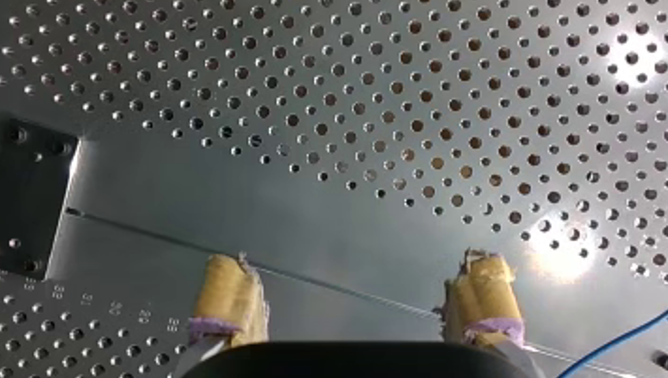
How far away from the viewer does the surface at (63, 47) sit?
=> It's roughly 38.0 cm from the lens.
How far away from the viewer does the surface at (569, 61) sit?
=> It's roughly 37.0 cm from the lens.
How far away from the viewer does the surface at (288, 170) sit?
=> It's roughly 38.2 cm from the lens.
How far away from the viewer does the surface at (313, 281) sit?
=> It's roughly 38.7 cm from the lens.
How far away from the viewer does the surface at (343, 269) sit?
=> It's roughly 38.5 cm from the lens.
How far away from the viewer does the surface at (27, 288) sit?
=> It's roughly 39.2 cm from the lens.
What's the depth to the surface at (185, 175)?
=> Looks like 38.4 cm.
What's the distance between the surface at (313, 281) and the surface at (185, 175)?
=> My estimate is 11.2 cm.
